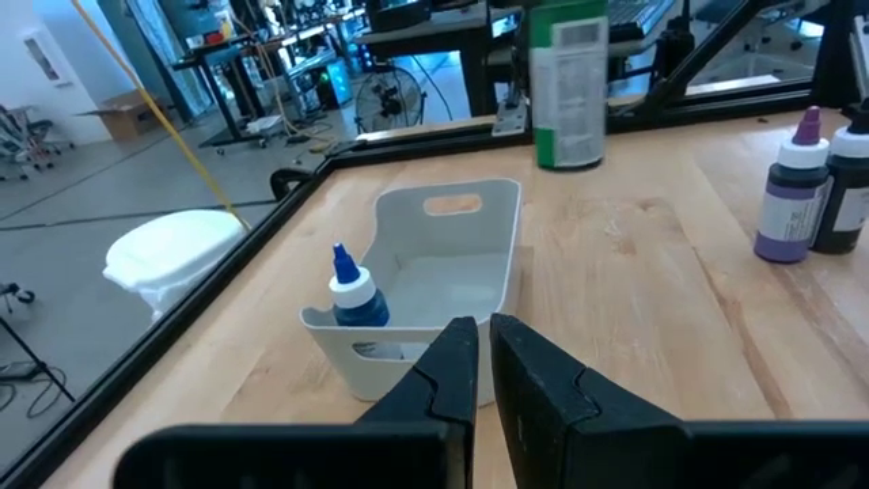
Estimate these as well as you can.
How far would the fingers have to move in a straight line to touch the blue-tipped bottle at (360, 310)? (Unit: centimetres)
18.2 cm from the fingertips.
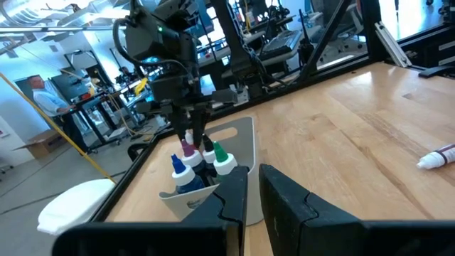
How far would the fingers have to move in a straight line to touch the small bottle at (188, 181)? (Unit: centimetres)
19.7 cm from the fingertips.
